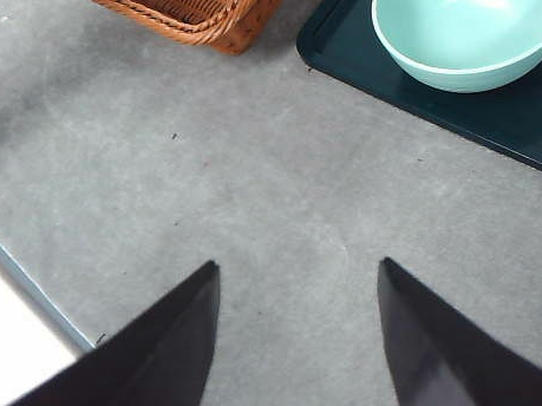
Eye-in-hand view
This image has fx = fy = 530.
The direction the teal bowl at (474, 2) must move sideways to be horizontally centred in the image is left.
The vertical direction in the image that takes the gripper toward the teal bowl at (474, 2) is up.
